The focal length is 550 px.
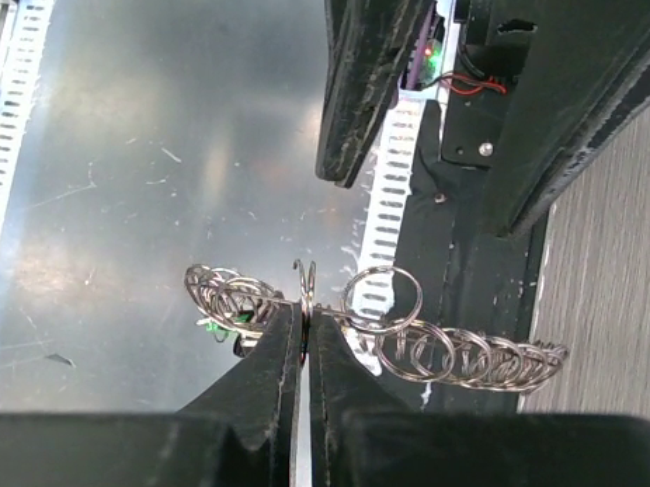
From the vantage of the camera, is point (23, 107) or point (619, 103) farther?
point (23, 107)

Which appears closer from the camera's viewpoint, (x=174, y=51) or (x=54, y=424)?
(x=54, y=424)

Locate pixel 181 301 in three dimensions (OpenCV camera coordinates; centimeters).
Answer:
(-12.1, 4.9, 46.1)

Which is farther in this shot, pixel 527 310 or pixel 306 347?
pixel 527 310

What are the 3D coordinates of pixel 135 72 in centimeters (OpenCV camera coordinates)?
(-17.3, -15.6, 49.9)

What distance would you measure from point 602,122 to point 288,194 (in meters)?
0.365

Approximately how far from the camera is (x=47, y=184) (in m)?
0.498

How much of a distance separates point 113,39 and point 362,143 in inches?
18.63

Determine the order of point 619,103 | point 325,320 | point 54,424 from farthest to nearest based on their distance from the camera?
point 325,320 > point 619,103 > point 54,424

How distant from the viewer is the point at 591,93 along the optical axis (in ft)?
0.332

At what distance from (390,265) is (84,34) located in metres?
0.359

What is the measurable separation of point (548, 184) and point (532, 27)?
25.4 centimetres

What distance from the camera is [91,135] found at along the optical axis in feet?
1.632

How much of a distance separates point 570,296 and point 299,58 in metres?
0.294

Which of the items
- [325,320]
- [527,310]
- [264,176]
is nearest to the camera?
[325,320]

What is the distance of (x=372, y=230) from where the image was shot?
1.458ft

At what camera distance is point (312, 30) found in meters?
0.477

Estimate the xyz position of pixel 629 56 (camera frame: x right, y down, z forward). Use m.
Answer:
(0.052, -0.032, 0.095)

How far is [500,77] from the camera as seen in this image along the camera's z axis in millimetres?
435

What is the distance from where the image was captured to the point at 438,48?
457 mm

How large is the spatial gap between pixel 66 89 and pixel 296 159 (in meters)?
0.234

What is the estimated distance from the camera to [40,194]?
49.8 centimetres

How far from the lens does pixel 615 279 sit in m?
0.412
